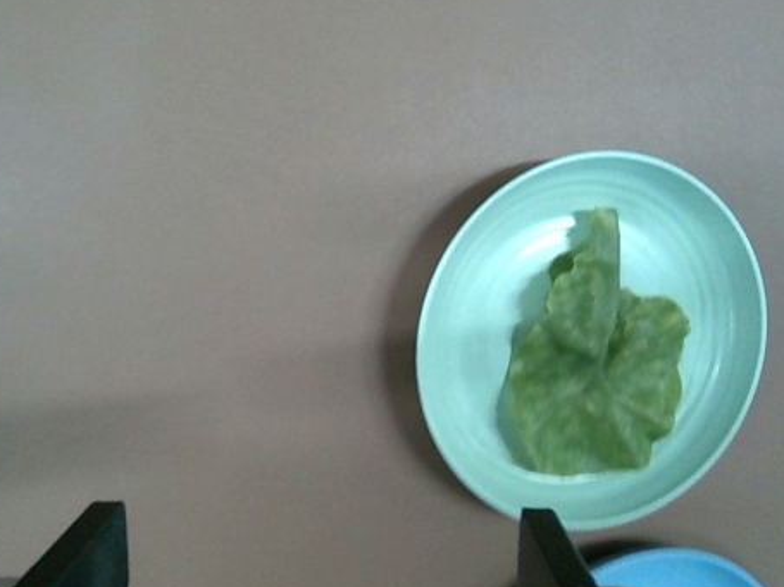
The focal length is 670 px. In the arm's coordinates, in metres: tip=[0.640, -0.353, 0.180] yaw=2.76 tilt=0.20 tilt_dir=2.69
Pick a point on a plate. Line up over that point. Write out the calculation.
Plate: pixel (688, 252)
Where the gripper would land: (276, 377)
Error right in the picture: about 0.220 m
Error up in the picture: about 0.057 m
Picture right, in the arm's axes = (cos(yaw), sin(yaw)) = (cos(2.76), sin(2.76)) = (-0.928, 0.372)
Picture up, in the arm's axes = (-sin(yaw), cos(yaw)) = (-0.372, -0.928)
Move = error right * picture right + error up * picture up = 0.220 * (-0.928, 0.372) + 0.057 * (-0.372, -0.928) = (-0.225, 0.029) m
New position = tip + move = (0.640, -0.353) + (-0.225, 0.029) = (0.415, -0.324) m
Length of the move = sqrt((-0.225)^2 + 0.029^2) = 0.227 m
Already lined up (within 0.02 m)? 0.227 >= 0.02, so no
